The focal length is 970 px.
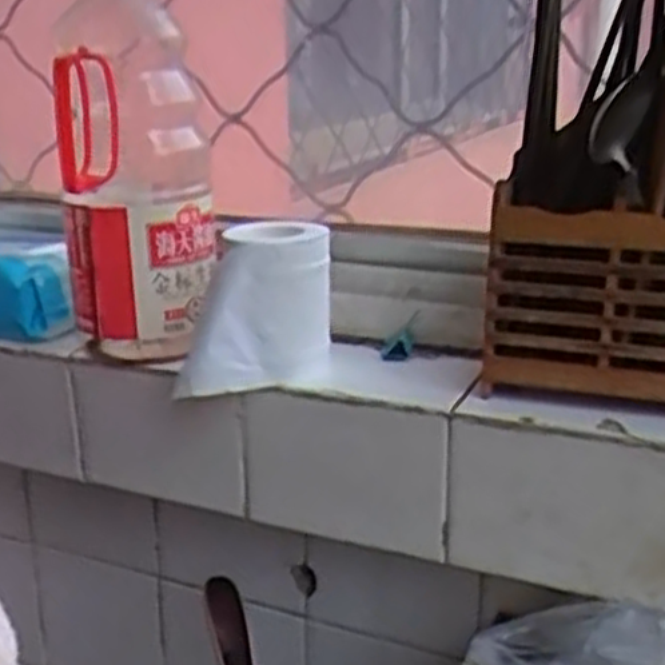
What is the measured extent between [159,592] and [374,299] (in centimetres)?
37.5

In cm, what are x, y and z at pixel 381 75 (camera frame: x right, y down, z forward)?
(11.2, -59.9, 231.4)

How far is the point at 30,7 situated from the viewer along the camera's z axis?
3.099 feet

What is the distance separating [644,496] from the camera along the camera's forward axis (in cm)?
58.9

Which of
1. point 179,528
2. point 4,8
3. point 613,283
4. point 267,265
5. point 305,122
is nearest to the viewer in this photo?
point 613,283

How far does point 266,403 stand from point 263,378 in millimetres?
23

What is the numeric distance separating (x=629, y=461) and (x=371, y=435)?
161 millimetres

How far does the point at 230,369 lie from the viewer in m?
0.65

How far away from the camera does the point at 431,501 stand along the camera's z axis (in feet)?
2.10

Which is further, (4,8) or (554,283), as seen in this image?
(4,8)

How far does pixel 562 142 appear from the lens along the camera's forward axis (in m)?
0.62

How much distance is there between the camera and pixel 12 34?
3.158ft

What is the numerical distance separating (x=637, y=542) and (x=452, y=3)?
7.757 feet

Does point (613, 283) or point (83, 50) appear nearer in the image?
point (613, 283)

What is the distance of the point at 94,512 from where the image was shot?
2.968 ft

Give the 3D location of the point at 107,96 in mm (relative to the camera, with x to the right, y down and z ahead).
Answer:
(-158, -165, 681)

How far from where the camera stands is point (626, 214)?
0.57m

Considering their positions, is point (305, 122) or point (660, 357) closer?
point (660, 357)

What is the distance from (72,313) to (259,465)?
19.3 cm

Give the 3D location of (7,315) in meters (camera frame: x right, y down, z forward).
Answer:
(-0.259, -0.013, 0.764)

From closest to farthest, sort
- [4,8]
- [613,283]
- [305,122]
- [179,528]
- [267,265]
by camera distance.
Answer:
[613,283] < [267,265] < [179,528] < [4,8] < [305,122]

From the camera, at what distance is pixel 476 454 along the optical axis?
0.61m

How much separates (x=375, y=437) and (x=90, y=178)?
27.1 centimetres
